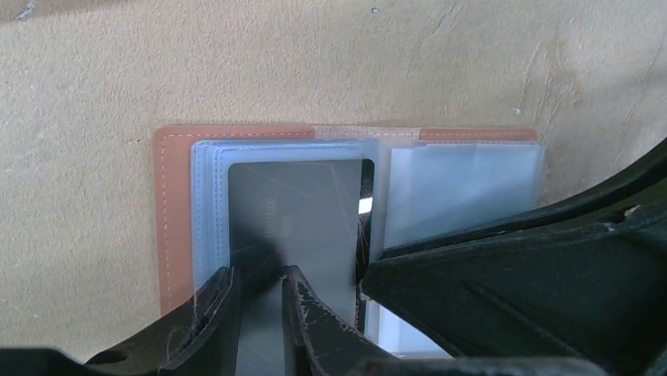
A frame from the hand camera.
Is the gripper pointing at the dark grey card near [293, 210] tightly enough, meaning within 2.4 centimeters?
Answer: yes
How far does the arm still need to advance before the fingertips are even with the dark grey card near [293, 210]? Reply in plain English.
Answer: Along where the gripper points, the separation between its tips and the dark grey card near [293, 210] is 2.5 centimeters.
